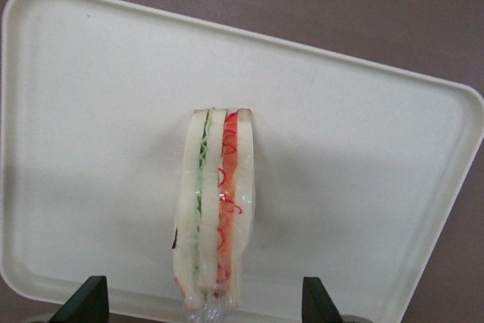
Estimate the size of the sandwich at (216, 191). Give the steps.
Real span ~ 14.8 cm
Edges: (205, 308), (225, 109)
Span in the image = sqrt((225 - 205)**2 + (308 - 109)**2) = 200 px
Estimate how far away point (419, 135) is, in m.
0.277
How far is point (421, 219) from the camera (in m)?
0.300
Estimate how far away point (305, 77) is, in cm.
26.1
